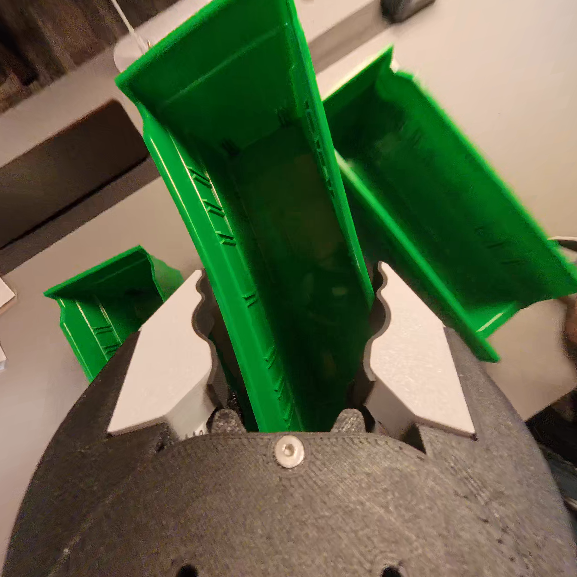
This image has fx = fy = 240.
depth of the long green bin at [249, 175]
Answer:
225 millimeters from the camera.
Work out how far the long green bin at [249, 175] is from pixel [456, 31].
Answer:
I'd say 398 millimeters.
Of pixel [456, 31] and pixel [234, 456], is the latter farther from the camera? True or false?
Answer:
False.
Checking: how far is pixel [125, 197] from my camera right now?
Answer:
Estimated at 338 millimeters.
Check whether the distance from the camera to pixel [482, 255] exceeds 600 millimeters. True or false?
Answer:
False.
